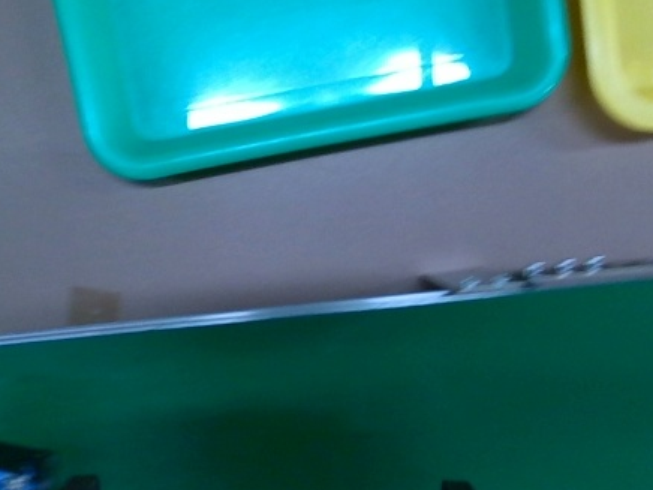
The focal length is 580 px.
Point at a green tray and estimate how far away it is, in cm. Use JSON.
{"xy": [337, 33], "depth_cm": 31.4}
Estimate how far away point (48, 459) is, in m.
0.269
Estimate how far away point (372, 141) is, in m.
0.323
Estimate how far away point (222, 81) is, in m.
0.318
